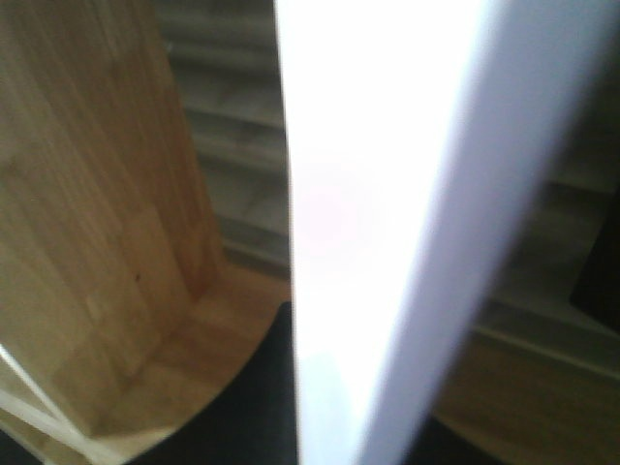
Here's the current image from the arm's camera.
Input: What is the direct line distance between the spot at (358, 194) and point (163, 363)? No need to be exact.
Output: approximately 66 cm
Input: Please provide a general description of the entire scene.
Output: A blurry, bright white object fills the center of the view from top to bottom. Behind it are a light brown wooden structure on the left and a ridged or slatted surface. Dark shapes appear near the bottom and at the right edge.
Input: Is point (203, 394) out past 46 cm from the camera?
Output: yes
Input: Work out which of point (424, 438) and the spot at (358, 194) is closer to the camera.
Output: the spot at (358, 194)
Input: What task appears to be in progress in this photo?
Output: Unclear; possibly handling a white object
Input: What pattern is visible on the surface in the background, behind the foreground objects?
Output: The background surface has a series of parallel ridges or slats.
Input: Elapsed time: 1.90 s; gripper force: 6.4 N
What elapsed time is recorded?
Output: The recorded elapsed time is 1.90 s.
